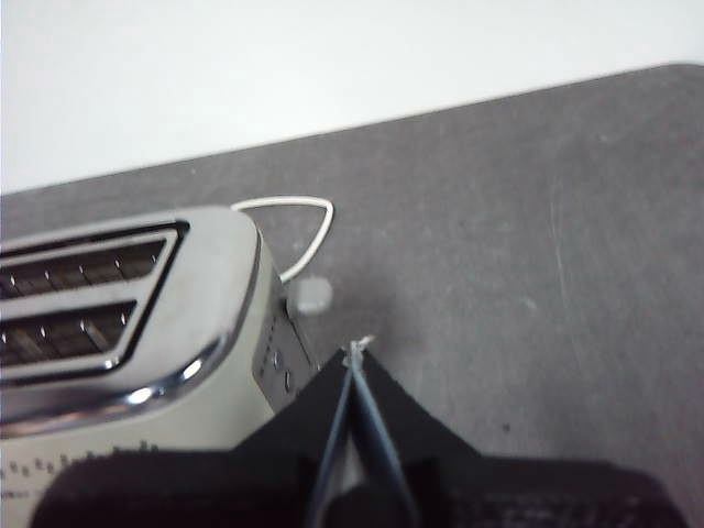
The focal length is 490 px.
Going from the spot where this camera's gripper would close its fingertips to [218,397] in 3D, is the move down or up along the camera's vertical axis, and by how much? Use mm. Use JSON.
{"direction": "down", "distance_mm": 38}

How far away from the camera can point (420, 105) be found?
0.76 m

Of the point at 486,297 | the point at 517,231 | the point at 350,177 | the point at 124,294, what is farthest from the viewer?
the point at 350,177

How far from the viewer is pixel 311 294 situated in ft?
1.01

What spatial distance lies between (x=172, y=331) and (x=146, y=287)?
4.0 cm

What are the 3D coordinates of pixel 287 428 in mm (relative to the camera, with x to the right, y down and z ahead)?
(-13, 29, 87)

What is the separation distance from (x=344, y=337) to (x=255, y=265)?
0.649ft

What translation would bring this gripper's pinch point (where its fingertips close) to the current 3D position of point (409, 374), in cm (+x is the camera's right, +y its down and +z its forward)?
(4.1, 6.8, 27.9)

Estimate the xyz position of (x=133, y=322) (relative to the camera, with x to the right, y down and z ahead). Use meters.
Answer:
(-0.113, 0.030, 0.248)

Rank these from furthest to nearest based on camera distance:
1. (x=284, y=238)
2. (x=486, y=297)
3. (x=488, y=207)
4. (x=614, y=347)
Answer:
(x=284, y=238)
(x=488, y=207)
(x=486, y=297)
(x=614, y=347)

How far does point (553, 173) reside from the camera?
1.889ft

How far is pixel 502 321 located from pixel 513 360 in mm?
41

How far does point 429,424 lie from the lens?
9.1cm

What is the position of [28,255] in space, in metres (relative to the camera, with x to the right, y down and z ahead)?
(-0.218, -0.004, 0.326)

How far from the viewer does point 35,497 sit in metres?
0.26

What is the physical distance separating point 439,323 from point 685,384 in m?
0.19

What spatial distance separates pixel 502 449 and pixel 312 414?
0.978 feet

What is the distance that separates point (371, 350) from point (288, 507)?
389mm

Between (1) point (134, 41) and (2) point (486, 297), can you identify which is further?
(1) point (134, 41)

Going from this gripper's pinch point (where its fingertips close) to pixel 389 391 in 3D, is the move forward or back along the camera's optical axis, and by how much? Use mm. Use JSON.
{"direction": "back", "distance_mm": 30}

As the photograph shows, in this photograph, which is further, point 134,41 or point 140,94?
point 140,94

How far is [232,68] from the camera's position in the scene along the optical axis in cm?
72.7

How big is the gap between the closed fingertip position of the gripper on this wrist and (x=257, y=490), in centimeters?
8.1

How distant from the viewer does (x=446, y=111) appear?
29.50 inches

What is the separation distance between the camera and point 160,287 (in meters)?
0.27

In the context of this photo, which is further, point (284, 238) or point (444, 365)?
point (284, 238)

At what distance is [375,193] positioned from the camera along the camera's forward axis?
2.051ft
